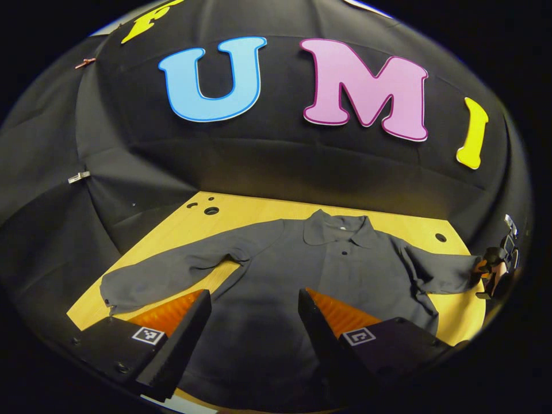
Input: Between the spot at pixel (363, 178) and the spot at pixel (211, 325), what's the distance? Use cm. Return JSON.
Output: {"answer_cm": 58.3}
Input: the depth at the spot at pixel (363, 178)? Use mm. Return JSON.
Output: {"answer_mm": 524}
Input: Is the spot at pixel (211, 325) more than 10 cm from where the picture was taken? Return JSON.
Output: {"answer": true}
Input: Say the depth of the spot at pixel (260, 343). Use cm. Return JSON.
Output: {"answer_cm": 22.8}
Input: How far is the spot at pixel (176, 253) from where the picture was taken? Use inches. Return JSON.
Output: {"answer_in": 15.5}
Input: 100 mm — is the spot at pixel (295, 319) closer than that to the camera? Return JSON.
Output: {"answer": false}
